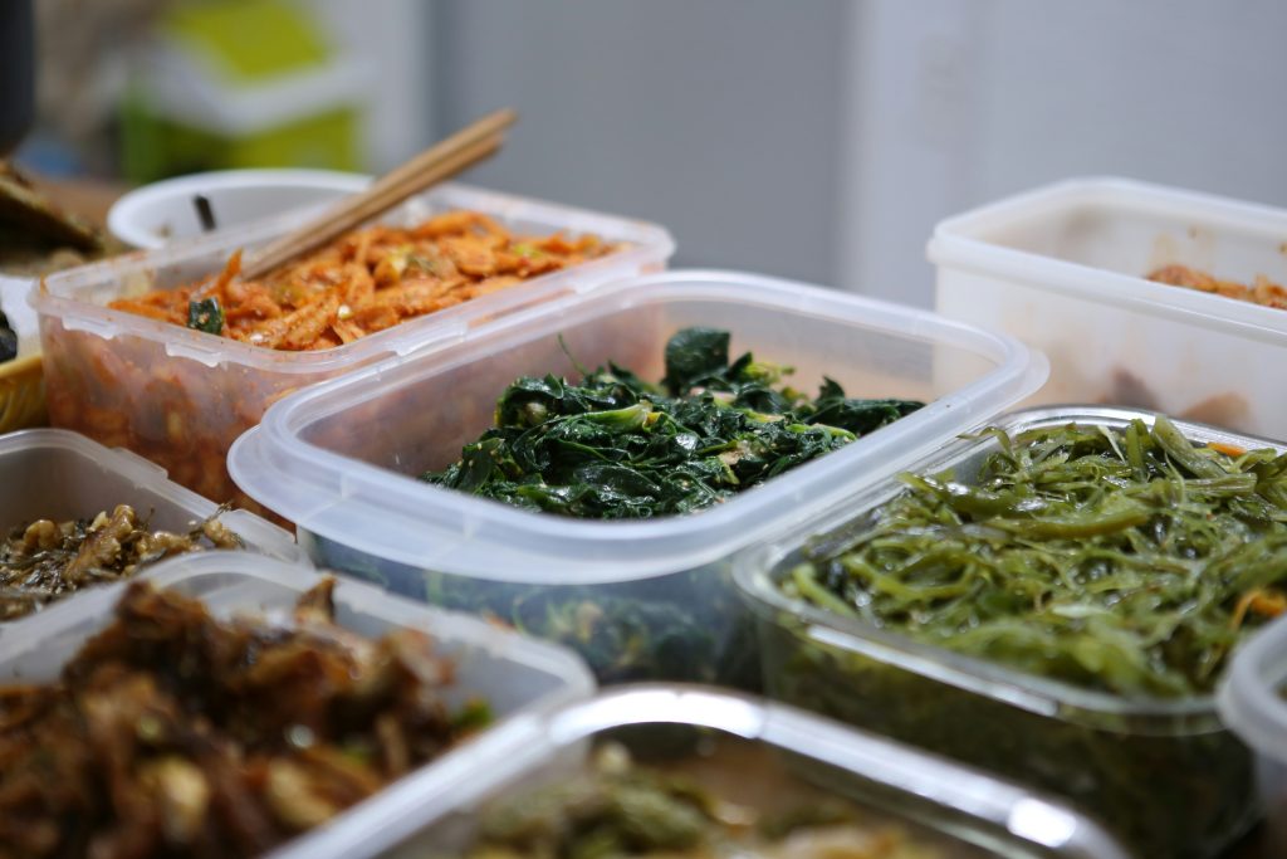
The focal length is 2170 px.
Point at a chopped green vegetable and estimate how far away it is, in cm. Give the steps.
Location: (655, 437)
Edges: (424, 476), (914, 401)
Size in pixels = sqrt((914 - 424)^2 + (476 - 401)^2) = 496 px
Physical size: about 14.2 cm
Distance from the camera = focal length * physical size / size in pixels = 2170 * 14.2 / 496 = 62.1 cm
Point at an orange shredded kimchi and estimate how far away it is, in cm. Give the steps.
Location: (372, 281)
Edges: (109, 304), (615, 247)
Size in pixels = sqrt((615 - 109)^2 + (304 - 247)^2) = 509 px
Physical size: about 16.6 cm
Distance from the camera = focal length * physical size / size in pixels = 2170 * 16.6 / 509 = 70.8 cm
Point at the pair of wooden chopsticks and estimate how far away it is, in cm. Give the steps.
Location: (387, 191)
Edges: (241, 276), (517, 116)
Size in pixels = sqrt((517 - 241)^2 + (276 - 116)^2) = 319 px
Physical size: about 10.9 cm
Distance from the camera = focal length * physical size / size in pixels = 2170 * 10.9 / 319 = 74.1 cm
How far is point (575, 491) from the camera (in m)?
0.598
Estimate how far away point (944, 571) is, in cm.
54.5
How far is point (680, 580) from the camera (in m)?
0.538
